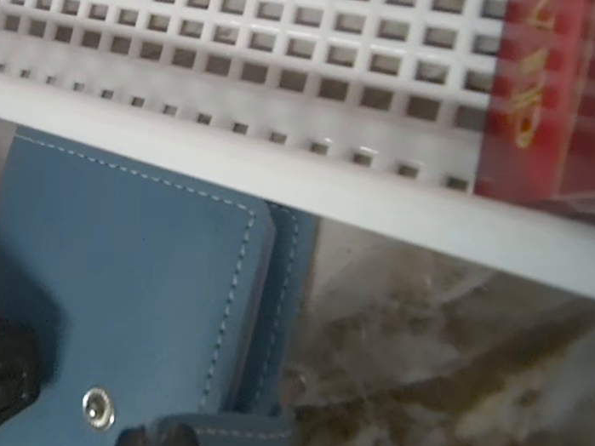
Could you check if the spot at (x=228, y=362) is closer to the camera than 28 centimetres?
Yep.
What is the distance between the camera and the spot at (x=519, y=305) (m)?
About 0.130 metres.
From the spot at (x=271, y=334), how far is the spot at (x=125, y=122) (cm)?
About 5.5 centimetres.
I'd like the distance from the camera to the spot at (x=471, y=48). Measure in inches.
About 5.1 inches.
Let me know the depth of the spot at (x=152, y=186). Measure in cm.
About 12.1 centimetres.
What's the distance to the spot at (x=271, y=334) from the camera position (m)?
About 0.130 metres.
